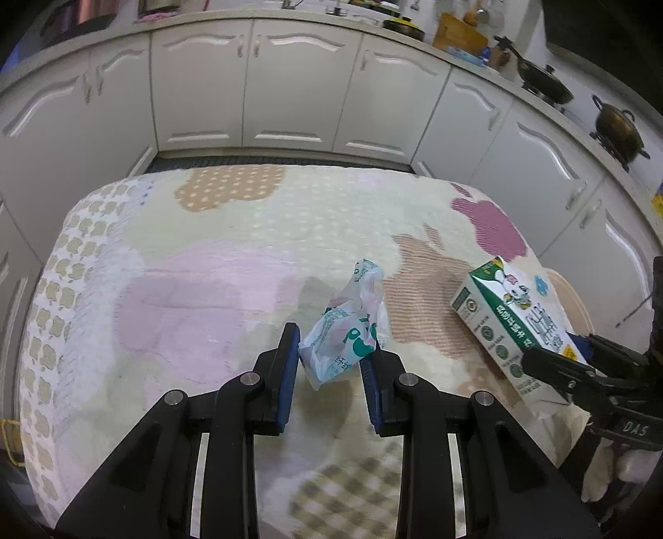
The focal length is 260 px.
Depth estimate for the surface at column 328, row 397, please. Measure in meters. 0.136 meters
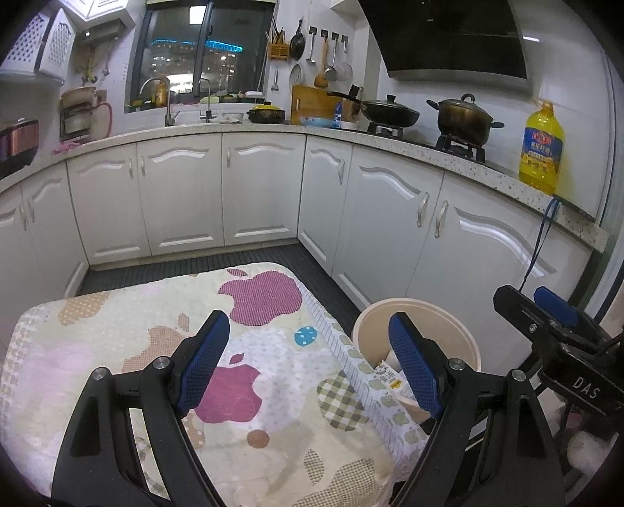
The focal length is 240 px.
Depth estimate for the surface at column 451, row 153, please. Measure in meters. 0.546 meters
